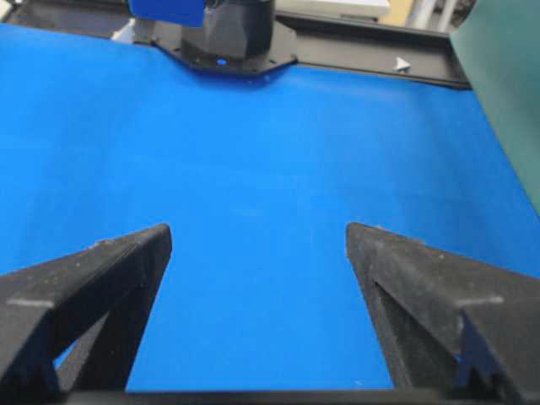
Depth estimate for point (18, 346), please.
roughly 3.1 in

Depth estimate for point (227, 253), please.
roughly 19.6 in

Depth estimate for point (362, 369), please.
roughly 17.1 in

